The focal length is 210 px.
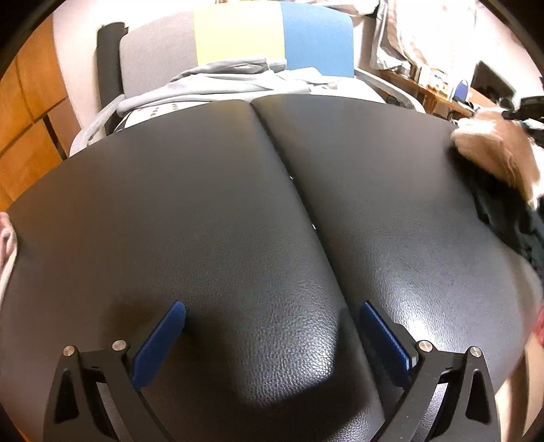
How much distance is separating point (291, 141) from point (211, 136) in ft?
0.33

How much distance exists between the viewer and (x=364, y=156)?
0.21 m

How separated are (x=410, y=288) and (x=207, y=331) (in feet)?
0.45

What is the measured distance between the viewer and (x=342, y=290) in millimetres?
126

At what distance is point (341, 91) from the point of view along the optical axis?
62.1cm

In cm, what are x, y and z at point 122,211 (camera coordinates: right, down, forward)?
(-14.7, -2.6, 16.5)

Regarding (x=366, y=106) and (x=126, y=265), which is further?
(x=366, y=106)

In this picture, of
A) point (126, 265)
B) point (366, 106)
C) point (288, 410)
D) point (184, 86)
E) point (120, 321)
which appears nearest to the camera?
point (288, 410)

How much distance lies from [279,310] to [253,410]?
0.06 meters

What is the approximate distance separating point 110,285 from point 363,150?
291 millimetres

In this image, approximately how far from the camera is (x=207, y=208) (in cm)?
16.4

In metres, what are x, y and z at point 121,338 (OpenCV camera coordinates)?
(-0.101, 0.067, 0.101)

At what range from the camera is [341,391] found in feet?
0.29

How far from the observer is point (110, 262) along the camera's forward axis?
0.13m

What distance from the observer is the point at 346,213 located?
161 millimetres

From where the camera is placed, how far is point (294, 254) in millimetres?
140

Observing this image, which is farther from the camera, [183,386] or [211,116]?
[211,116]

